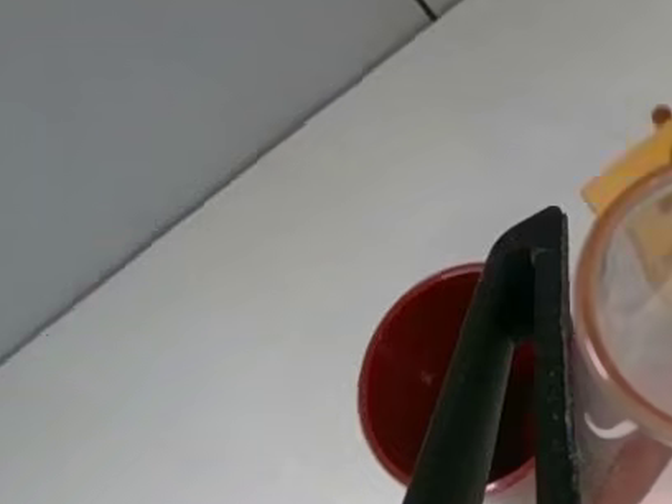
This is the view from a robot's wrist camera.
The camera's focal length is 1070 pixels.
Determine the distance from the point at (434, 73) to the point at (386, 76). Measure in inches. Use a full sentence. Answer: As the crow flies, the point at (434, 73) to the point at (386, 76) is 1.1 inches.
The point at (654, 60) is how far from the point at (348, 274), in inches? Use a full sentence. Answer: Between the point at (348, 274) and the point at (654, 60), the distance is 6.9 inches.
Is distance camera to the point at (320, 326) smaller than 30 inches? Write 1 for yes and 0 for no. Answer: 1
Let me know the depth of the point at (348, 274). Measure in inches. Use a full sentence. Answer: From the lens, the point at (348, 274) is about 20.2 inches away.
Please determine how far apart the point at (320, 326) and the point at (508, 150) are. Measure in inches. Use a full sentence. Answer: Measured point to point, the point at (320, 326) and the point at (508, 150) are 4.8 inches apart.
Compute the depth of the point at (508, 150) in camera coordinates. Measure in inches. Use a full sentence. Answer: The point at (508, 150) sits 19.4 inches from the camera.
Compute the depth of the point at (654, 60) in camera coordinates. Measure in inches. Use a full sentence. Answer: The point at (654, 60) is at a depth of 18.4 inches.
